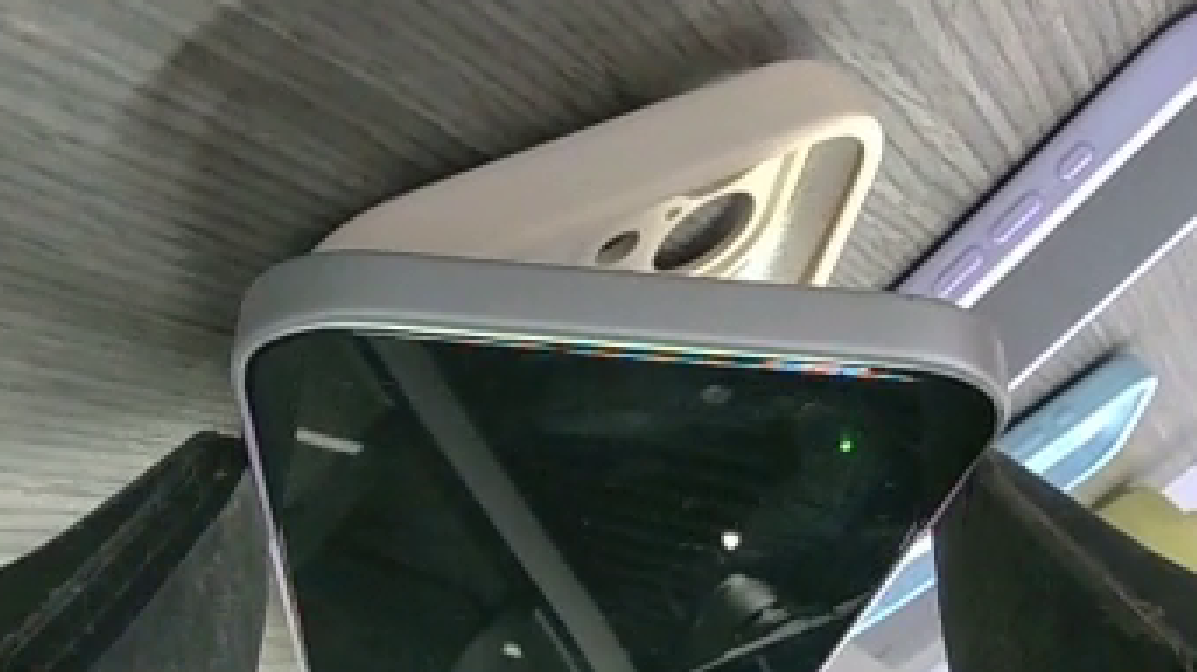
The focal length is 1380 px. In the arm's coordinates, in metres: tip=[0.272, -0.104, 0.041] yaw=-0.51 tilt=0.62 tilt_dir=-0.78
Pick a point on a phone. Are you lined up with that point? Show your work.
Phone: pixel (600, 530)
Where the gripper would land if lowered straight down: (606, 459)
Gap right in the picture ≈ -0.006 m
Gap up in the picture ≈ 0.002 m
Picture right, in the arm's axes = (cos(yaw), sin(yaw)) = (cos(-0.51), sin(-0.51)) = (0.873, -0.488)
Picture up, in the arm's axes = (-sin(yaw), cos(yaw)) = (0.488, 0.873)
Move = gap right · picture right + gap up · picture up = -0.006 · (0.873, -0.488) + 0.002 · (0.488, 0.873) = (-0.004, 0.005) m
Target = tip + move = (0.272, -0.104) + (-0.004, 0.005) = (0.268, -0.099) m
Length of the move = √((-0.004)² + 0.005²) = 0.006 m
Lined up (within 0.02 m)? 0.006 < 0.02, so yes
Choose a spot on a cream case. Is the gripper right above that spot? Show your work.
Cream case: pixel (722, 183)
Where the gripper would land if lowered straight down: (606, 459)
Gap right in the picture ≈ 0.030 m
Gap up in the picture ≈ 0.003 m
Picture right, in the arm's axes = (cos(yaw), sin(yaw)) = (cos(-0.51), sin(-0.51)) = (0.873, -0.488)
Picture up, in the arm's axes = (-sin(yaw), cos(yaw)) = (0.488, 0.873)
Move = gap right · picture right + gap up · picture up = 0.030 · (0.873, -0.488) + 0.003 · (0.488, 0.873) = (0.028, -0.012) m
Target = tip + move = (0.272, -0.104) + (0.028, -0.012) = (0.300, -0.116) m
Length of the move = √(0.028² + (-0.012)²) = 0.030 m
Lined up (within 0.02 m)? 0.030 ≥ 0.02, so no
